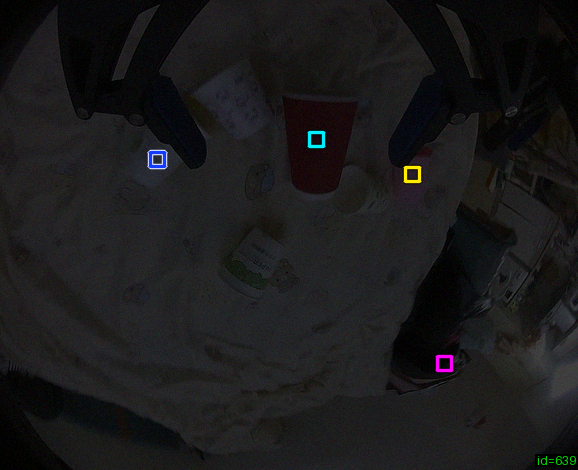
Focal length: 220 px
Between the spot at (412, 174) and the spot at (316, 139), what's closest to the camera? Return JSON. {"value": "spot at (316, 139)"}
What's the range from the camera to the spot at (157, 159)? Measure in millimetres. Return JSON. {"value_mm": 169}
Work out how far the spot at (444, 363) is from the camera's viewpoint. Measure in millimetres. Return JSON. {"value_mm": 725}
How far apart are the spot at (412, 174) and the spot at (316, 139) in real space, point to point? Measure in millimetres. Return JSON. {"value_mm": 184}
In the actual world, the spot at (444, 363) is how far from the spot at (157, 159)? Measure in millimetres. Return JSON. {"value_mm": 1191}
